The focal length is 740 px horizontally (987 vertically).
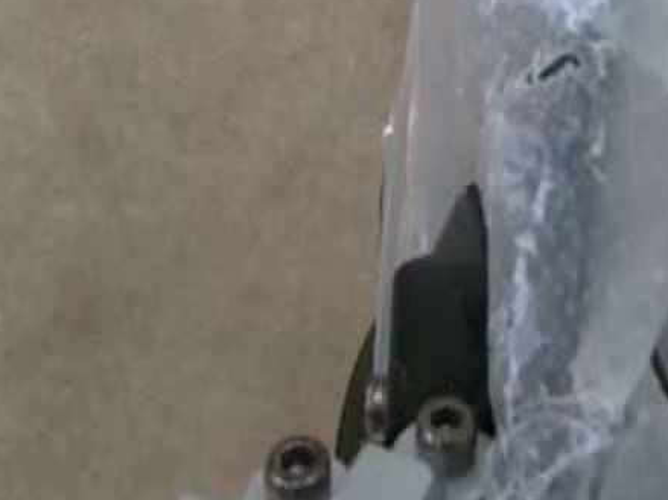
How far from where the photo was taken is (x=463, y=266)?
112 millimetres

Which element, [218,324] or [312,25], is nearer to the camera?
[218,324]

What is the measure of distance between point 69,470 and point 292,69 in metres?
0.257

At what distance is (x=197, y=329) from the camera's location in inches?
18.81

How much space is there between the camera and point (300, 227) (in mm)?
504

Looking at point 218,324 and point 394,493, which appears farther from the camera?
point 218,324

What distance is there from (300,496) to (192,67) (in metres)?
0.489

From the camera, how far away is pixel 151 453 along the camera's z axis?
0.448 m

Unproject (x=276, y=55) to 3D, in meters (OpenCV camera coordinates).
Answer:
(-0.041, -0.110, 0.561)

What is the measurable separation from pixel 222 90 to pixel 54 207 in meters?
0.129

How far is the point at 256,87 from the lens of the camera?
55.0cm

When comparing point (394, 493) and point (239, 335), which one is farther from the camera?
point (239, 335)

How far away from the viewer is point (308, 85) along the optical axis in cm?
54.9

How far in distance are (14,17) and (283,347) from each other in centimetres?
28.8

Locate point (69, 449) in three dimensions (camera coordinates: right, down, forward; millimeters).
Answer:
(-152, 87, 450)

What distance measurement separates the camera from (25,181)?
522 mm

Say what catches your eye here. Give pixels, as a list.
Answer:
- crinkly clear bag [568, 201]

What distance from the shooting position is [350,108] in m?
0.541
